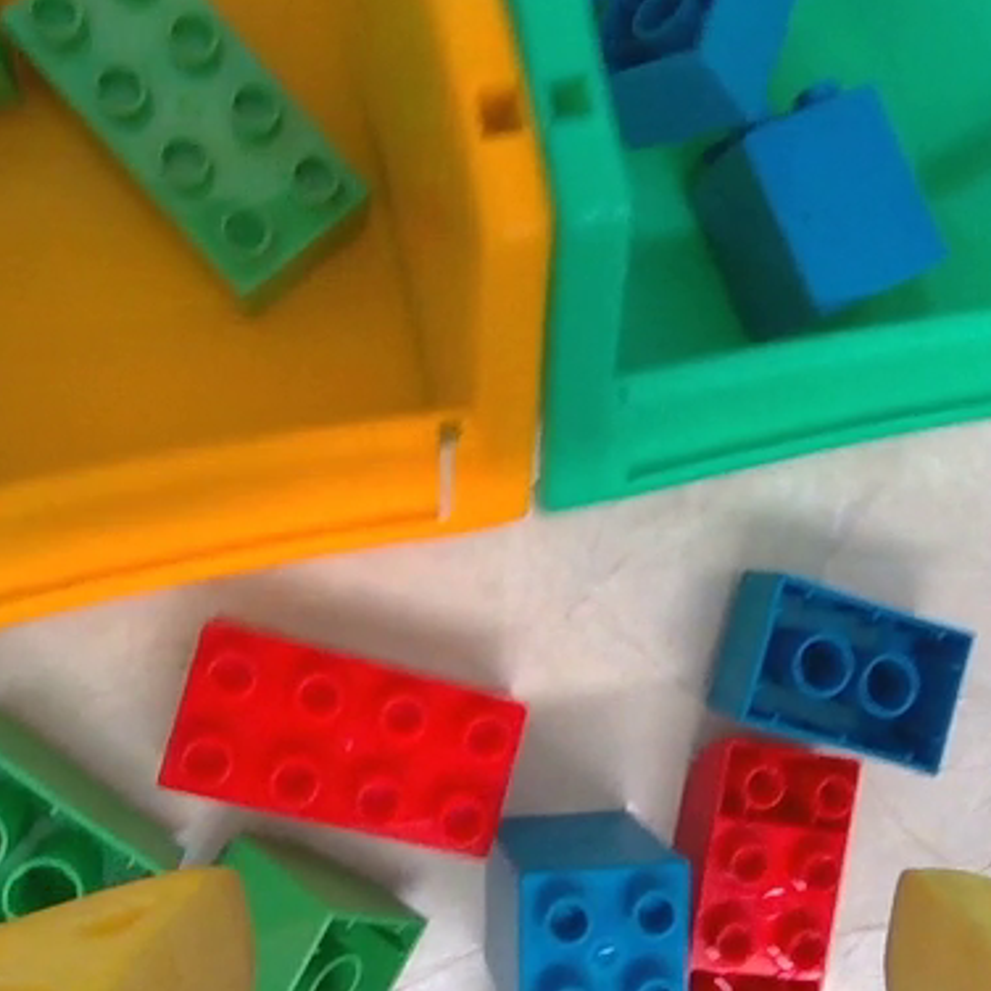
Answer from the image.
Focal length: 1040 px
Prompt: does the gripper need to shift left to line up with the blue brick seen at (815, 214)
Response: No

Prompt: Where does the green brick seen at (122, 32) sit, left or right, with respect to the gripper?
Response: left

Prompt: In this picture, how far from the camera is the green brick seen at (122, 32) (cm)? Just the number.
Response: 18.3

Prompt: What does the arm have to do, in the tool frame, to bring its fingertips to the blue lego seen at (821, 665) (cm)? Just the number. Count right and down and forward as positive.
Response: 5.5, 4.9, 11.8

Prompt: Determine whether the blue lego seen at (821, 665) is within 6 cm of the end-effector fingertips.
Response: No

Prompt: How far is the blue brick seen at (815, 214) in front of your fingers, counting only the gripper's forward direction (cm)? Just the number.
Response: 13.9

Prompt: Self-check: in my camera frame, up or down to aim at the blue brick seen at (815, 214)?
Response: up

